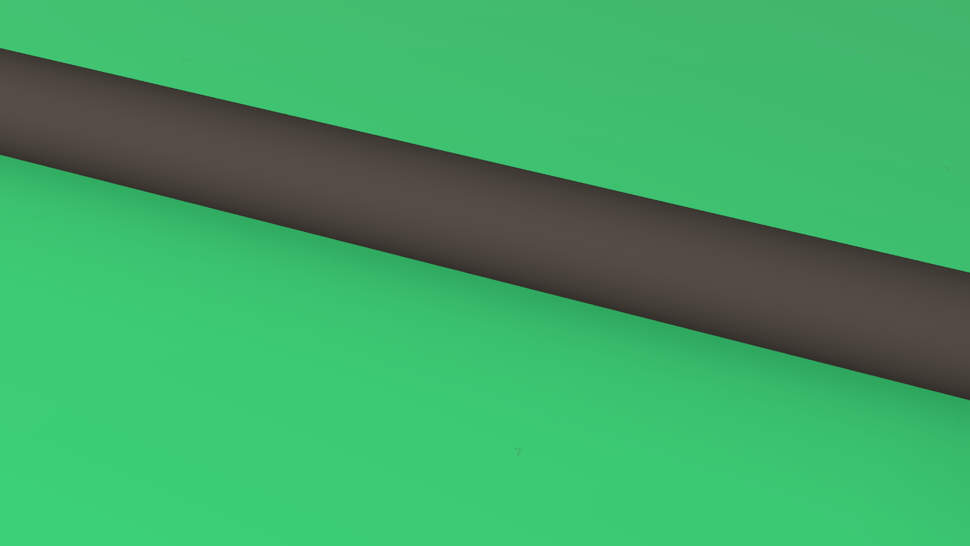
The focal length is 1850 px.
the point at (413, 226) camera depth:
0.395 metres
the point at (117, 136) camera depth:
0.417 metres
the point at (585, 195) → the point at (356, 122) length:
0.102 metres
